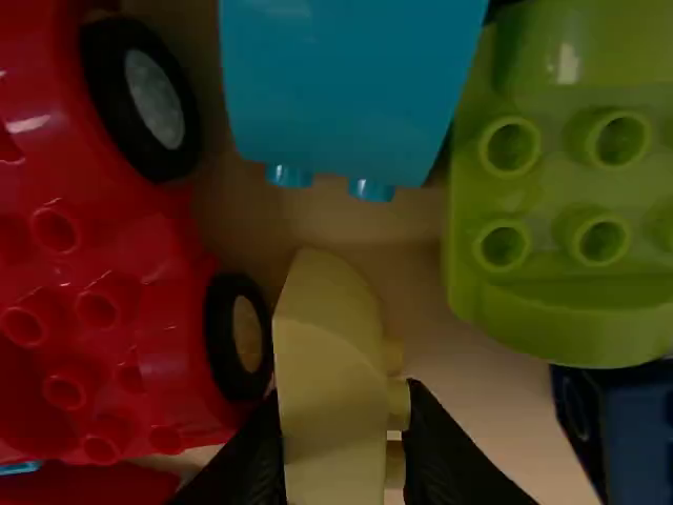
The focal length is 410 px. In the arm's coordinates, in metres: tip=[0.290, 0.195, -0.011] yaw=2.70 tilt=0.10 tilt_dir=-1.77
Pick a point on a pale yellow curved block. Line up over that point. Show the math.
Pale yellow curved block: at (331, 411)
Spot straight below the gripper: (347, 405)
Error right in the picture ≈ -0.003 m
Error up in the picture ≈ 0.013 m
Picture right, in the arm's axes = (cos(yaw), sin(yaw)) = (cos(2.70), sin(2.70)) = (-0.904, 0.427)
Picture up, in the arm's axes = (-sin(yaw), cos(yaw)) = (-0.427, -0.904)
Move = error right × picture right + error up × picture up = -0.003 × (-0.904, 0.427) + 0.013 × (-0.427, -0.904) = (-0.003, -0.013) m
Target = tip + move = (0.290, 0.195) + (-0.003, -0.013) = (0.287, 0.182) m
Distance to move = √((-0.003)² + (-0.013)²) = 0.013 m
Lined up to begin with (within 0.02 m)? 0.013 < 0.02, so yes
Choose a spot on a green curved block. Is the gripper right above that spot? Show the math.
Green curved block: at (505, 299)
Spot straight below the gripper: (347, 405)
Error right in the picture ≈ 0.028 m
Error up in the picture ≈ 0.033 m
Picture right, in the arm's axes = (cos(yaw), sin(yaw)) = (cos(2.70), sin(2.70)) = (-0.904, 0.427)
Picture up, in the arm's axes = (-sin(yaw), cos(yaw)) = (-0.427, -0.904)
Move = error right × picture right + error up × picture up = 0.028 × (-0.904, 0.427) + 0.033 × (-0.427, -0.904) = (-0.039, -0.018) m
Target = tip + move = (0.290, 0.195) + (-0.039, -0.018) = (0.251, 0.177) m
Distance to move = √((-0.039)² + (-0.018)²) = 0.043 m
Lined up (within 0.02 m)? 0.043 ≥ 0.02, so no
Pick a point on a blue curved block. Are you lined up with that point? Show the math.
Blue curved block: at (347, 84)
Spot straight below the gripper: (347, 405)
Error right in the picture ≈ 0.000 m
Error up in the picture ≈ 0.068 m
Picture right, in the arm's axes = (cos(yaw), sin(yaw)) = (cos(2.70), sin(2.70)) = (-0.904, 0.427)
Picture up, in the arm's axes = (-sin(yaw), cos(yaw)) = (-0.427, -0.904)
Move = error right × picture right + error up × picture up = 0.000 × (-0.904, 0.427) + 0.068 × (-0.427, -0.904) = (-0.029, -0.061) m
Target = tip + move = (0.290, 0.195) + (-0.029, -0.061) = (0.261, 0.134) m
Distance to move = √((-0.029)² + (-0.061)²) = 0.068 m
Lined up (within 0.02 m)? 0.068 ≥ 0.02, so no
